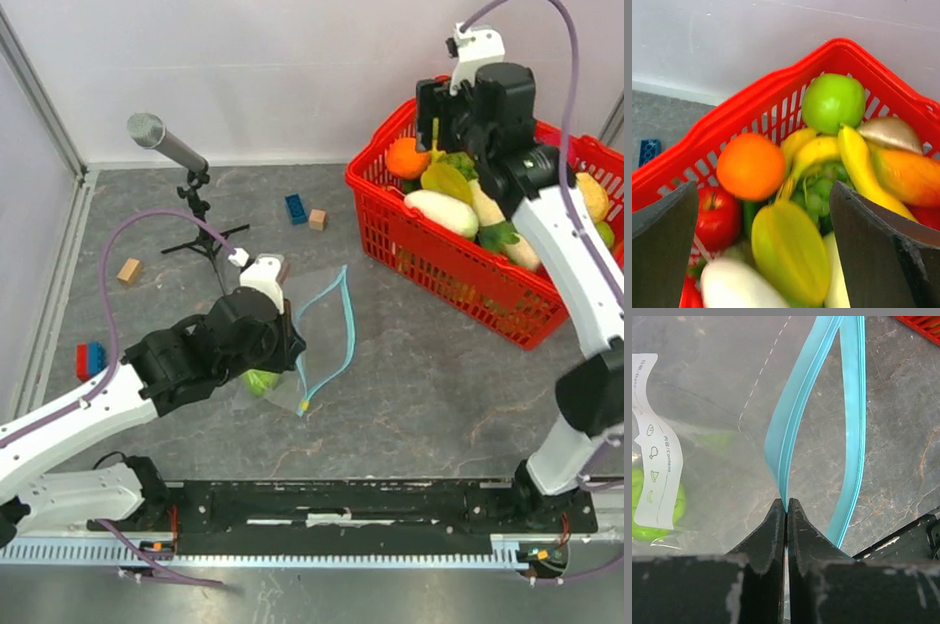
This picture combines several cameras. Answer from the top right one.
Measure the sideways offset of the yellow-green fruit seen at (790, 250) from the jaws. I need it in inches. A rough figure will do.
Roughly 1 in right for the yellow-green fruit seen at (790, 250).

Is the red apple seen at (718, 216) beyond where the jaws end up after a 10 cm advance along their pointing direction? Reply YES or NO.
NO.

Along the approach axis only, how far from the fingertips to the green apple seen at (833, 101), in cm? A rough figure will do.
That'd be 17 cm.

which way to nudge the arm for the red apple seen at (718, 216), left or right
Going by the photo, left.

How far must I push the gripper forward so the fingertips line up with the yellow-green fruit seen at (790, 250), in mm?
The yellow-green fruit seen at (790, 250) is 8 mm ahead.

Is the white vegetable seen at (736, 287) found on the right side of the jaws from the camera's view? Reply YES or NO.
NO.

